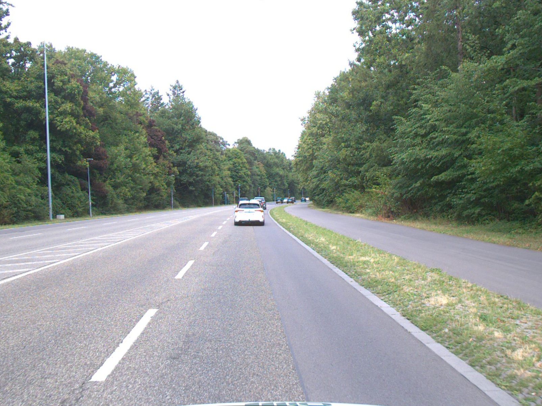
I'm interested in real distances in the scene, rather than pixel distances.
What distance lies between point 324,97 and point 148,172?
2758cm

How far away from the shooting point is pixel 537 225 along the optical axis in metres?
18.8

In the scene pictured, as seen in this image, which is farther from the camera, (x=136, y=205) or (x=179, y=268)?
(x=136, y=205)

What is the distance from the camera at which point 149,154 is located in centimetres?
7596

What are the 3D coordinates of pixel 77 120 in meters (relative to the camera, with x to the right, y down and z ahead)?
(-17.57, -7.15, 49.19)

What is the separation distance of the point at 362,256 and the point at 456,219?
14.3 m

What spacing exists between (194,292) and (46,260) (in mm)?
6354

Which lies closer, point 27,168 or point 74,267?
point 74,267

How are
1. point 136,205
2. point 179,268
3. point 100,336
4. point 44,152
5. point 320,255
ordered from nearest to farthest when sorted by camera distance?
point 100,336, point 179,268, point 320,255, point 44,152, point 136,205

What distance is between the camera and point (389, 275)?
10.7m

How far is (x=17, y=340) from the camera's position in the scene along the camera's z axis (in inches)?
234

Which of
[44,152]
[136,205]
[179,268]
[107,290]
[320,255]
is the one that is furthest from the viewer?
[136,205]

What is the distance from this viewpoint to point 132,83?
6620cm

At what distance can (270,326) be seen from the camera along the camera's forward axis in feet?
21.6

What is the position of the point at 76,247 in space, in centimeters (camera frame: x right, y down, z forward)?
(-619, 135, 1725)

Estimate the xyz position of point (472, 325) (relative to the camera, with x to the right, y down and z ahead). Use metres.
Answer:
(2.40, 1.40, 6.58)

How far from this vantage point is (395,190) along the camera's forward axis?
30.1 metres

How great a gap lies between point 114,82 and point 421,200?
156 ft

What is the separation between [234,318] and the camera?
22.8ft

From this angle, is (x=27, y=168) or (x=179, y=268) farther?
(x=27, y=168)

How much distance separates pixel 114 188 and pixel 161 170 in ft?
40.7

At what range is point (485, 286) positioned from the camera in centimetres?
918

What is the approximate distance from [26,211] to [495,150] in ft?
105
